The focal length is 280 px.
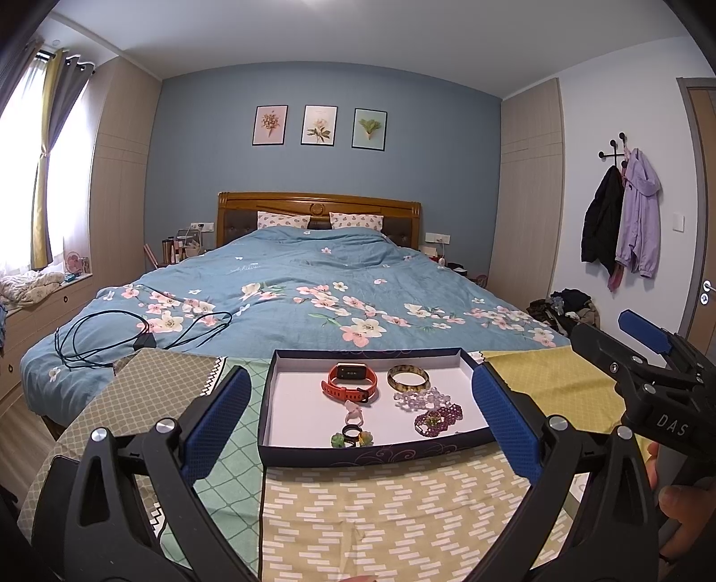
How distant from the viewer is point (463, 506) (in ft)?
0.591

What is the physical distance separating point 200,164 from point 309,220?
1.257 m

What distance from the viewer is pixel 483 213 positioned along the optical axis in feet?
8.327

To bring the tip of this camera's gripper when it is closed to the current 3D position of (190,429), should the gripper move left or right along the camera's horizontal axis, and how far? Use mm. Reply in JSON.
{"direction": "left", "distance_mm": 49}

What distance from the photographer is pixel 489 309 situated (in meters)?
1.029

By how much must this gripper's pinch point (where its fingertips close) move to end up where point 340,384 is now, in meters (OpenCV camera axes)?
(-0.029, 0.098, 0.235)

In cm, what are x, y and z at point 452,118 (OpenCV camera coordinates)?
(89.8, -167.2, 224.3)

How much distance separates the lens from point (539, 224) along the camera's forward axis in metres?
1.916

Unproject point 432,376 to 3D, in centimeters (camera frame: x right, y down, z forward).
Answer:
(11.0, 13.7, 40.3)

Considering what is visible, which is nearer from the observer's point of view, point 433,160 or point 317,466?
point 317,466

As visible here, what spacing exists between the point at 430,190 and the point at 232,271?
6.508 ft

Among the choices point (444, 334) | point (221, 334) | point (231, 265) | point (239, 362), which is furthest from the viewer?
point (231, 265)

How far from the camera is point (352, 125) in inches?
85.88

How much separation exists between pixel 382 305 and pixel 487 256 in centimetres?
213.3

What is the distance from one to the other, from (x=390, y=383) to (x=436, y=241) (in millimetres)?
2361

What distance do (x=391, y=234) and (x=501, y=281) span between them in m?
1.200

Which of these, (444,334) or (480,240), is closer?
(444,334)

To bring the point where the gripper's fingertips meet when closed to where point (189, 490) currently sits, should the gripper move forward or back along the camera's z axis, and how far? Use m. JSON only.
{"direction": "back", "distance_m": 0.092}

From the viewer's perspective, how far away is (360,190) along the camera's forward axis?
2356 millimetres

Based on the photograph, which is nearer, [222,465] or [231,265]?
[222,465]

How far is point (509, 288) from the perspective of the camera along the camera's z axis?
2.345 metres

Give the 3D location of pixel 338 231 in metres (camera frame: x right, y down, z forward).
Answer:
(-0.174, -0.440, 2.090)

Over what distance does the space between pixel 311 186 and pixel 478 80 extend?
199.1 centimetres

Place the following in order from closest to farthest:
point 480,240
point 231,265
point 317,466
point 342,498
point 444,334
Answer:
point 342,498 → point 317,466 → point 444,334 → point 231,265 → point 480,240

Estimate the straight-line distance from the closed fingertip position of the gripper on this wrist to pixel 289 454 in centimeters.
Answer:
15.6

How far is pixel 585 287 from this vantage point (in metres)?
1.439

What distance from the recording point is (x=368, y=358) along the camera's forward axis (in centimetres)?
40.8
